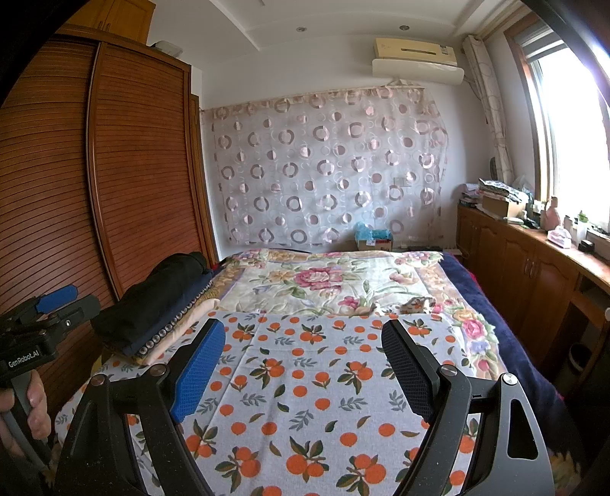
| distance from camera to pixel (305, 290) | 1.12 m |
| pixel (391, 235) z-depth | 1.98 m |
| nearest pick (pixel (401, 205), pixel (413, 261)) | pixel (413, 261) |
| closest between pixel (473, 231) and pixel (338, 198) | pixel (473, 231) |
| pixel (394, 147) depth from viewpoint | 1.79 m |
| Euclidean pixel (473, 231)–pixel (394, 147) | 0.98 m |
